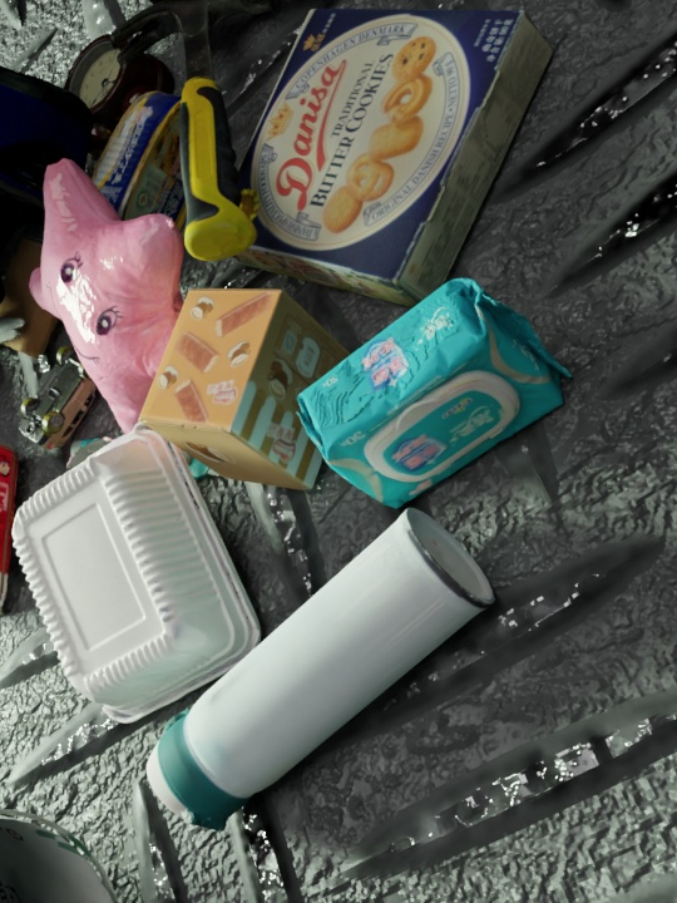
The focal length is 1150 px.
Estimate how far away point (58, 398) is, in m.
0.884
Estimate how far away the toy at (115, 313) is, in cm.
80.0
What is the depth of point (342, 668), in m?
0.615
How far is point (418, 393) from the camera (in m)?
0.608
